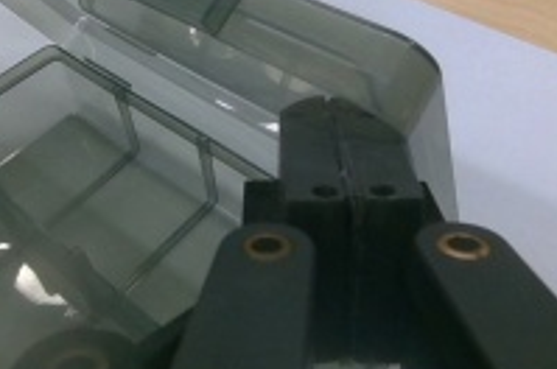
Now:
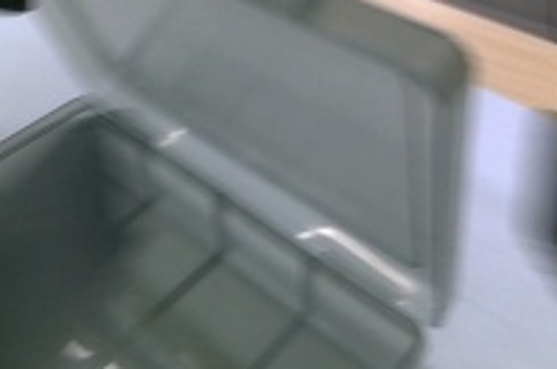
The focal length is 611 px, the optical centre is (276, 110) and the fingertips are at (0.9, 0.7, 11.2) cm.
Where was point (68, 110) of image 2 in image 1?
[37, 59]
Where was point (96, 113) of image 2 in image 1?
[67, 60]
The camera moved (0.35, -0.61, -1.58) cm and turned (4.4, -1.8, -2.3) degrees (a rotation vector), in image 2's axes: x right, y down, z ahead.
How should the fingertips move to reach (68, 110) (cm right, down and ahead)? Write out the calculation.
In image 1: (37, 59)
Lens distortion: small
With the camera's turn undone = (37, 59) rotated by (-4.4, 1.8, 2.3) degrees = (61, 97)
Parallax in y = 97 - 110 = -13 px
Pixels from centre = 97 - 110 = -13 px
Depth = (focal length * move down - pixels from centre * move ahead) / parallax = (611 * (-0.61) - (-13) * (-1.58)) / (-13) = (-372.71 - 20.54) / (-13) = -393.25 / (-13) = 30.2 cm
Right of the camera = (x - centre x) * depth / focal length = (68 - 276) * 30.2 / 611 = -10.3 cm
Down from the camera = (y - centre y) * depth / focal length = (110 - 110) * 30.2 / 611 = 0.0 cm
From the fingertips = (right, down, depth) - fingertips = (-10.3, 0.0, 30.2) - (0.9, 0.7, 11.2) = (-11.2, -0.7, 19.0) cm
Between the fingers? no
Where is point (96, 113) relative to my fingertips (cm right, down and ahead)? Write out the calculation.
In image 1: (67, 60)
Lens distortion: small, but there's too little parallax to triangulate reliably
Depth ≈ 29.7 cm
Right of the camera = (x - centre x) * depth / focal length = (96 - 276) * 29.7 / 611 = -8.7 cm
Down from the camera = (y - centre y) * depth / focal length = (113 - 110) * 29.7 / 611 = 0.1 cm
From the fingertips = (right, down, depth) - fingertips = (-8.7, 0.1, 29.7) - (0.9, 0.7, 11.2) = (-9.6, -0.6, 18.5) cm
Between the fingers? no
